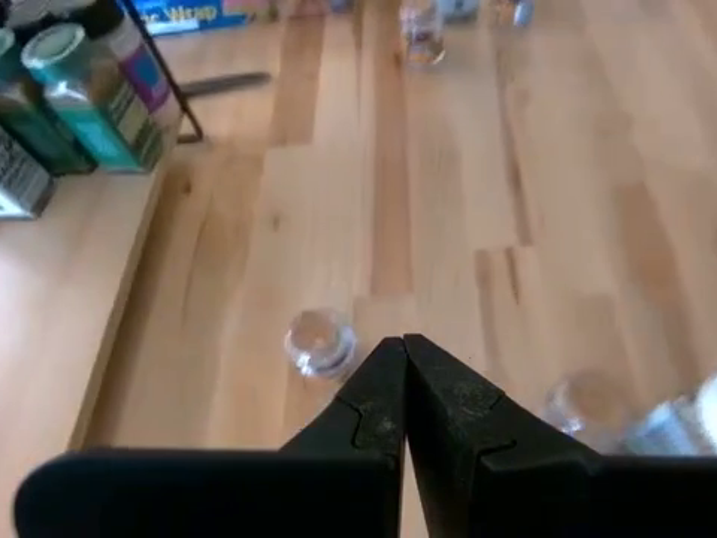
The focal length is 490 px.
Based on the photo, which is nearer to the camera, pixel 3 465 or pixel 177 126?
pixel 3 465

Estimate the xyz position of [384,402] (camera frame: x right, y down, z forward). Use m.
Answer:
(0.004, 0.020, 0.072)

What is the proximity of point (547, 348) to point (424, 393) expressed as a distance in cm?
25.5

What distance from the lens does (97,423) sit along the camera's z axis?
332mm

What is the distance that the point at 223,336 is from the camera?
35.2cm

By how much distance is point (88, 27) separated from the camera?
1.094ft

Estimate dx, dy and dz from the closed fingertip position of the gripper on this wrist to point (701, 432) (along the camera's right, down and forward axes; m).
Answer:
(0.126, 0.044, 0.080)

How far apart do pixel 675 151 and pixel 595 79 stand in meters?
0.099

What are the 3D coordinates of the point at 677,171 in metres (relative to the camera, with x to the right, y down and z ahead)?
(0.239, -0.073, 0.362)

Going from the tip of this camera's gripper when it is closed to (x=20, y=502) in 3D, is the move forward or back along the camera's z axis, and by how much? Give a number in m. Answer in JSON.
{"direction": "back", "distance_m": 0.074}

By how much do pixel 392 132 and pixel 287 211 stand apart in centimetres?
11.9

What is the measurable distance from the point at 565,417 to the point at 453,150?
0.229 m

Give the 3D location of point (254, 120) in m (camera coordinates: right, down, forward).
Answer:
(-0.101, -0.145, 0.471)

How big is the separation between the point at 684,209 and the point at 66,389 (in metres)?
0.436

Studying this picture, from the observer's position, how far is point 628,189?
361 millimetres

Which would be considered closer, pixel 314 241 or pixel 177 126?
pixel 314 241

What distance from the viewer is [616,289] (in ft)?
1.059

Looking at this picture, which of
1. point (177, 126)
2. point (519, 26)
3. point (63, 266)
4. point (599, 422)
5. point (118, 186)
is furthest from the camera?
point (519, 26)

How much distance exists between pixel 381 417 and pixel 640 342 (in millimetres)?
293

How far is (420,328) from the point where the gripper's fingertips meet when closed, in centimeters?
22.5

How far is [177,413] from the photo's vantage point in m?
0.327

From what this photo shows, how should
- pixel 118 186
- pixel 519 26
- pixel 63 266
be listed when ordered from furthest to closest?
pixel 519 26
pixel 118 186
pixel 63 266

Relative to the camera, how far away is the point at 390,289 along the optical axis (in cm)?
35.0

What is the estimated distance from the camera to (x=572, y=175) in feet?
1.233

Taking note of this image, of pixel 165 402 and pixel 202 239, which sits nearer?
pixel 165 402

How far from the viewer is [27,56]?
0.310 metres

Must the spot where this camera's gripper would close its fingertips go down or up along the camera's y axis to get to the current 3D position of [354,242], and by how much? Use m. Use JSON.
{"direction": "up", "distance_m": 0.040}
